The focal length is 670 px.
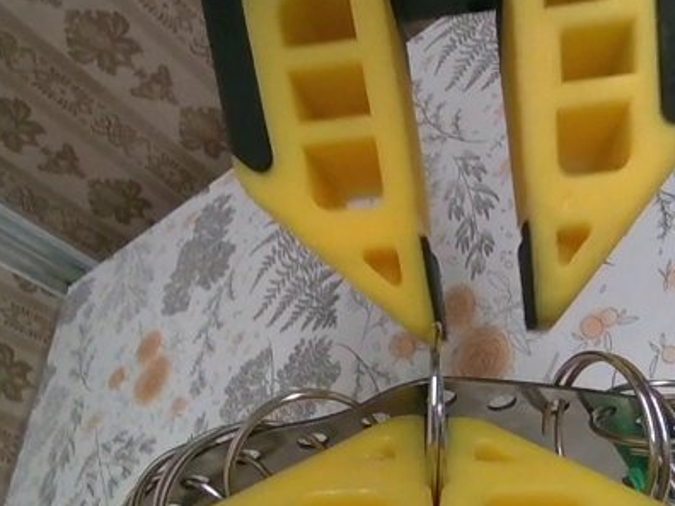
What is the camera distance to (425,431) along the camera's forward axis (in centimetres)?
8.6

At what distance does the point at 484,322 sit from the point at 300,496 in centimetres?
30.8

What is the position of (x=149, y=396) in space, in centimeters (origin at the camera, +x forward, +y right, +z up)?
(55.5, -14.7, -11.2)

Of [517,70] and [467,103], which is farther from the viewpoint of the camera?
[467,103]

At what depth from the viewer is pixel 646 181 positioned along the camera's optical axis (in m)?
0.089

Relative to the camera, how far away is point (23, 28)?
632 millimetres

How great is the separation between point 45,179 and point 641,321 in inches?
25.69

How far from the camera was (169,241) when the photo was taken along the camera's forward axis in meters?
0.684

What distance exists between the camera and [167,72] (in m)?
0.672

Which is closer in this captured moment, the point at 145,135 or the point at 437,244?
the point at 437,244

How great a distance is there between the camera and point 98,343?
66.2 centimetres

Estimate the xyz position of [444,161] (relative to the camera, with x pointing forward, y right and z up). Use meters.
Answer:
(0.469, 0.077, 0.066)

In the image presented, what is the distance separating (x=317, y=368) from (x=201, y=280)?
0.197 meters

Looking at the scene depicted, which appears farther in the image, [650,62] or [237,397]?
[237,397]

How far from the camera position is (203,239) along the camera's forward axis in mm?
640

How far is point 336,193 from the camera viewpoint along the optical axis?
109 millimetres

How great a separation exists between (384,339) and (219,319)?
7.14 inches

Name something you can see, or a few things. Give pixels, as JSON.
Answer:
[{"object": "keyring", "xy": [554, 401]}]
